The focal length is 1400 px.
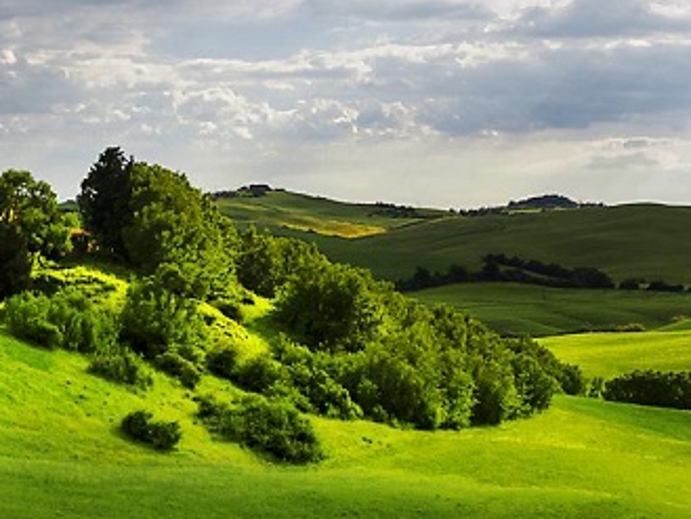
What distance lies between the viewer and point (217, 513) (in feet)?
160

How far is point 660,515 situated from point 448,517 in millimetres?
9803

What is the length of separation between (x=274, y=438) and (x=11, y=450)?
1698 centimetres

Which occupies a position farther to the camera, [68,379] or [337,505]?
[68,379]

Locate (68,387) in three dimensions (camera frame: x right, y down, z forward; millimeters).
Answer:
(-14120, 6573, 70312)

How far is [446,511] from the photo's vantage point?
54.5 m

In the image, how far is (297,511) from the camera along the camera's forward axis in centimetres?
5113

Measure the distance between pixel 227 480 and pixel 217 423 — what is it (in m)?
16.7

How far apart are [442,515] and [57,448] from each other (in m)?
17.7

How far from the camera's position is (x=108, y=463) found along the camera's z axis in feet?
200

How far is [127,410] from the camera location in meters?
70.2

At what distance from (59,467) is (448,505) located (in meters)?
15.2

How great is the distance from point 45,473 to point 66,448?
33.7ft

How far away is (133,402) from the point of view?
71789 mm

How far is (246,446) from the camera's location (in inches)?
2826

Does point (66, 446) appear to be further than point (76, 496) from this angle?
Yes

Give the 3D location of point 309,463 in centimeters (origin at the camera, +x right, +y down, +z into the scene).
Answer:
(-188, 1028, 7111)

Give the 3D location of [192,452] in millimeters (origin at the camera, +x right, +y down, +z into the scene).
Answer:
(-7454, 9426, 67760)

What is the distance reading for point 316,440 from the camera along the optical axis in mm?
73349

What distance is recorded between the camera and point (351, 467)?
7118 centimetres
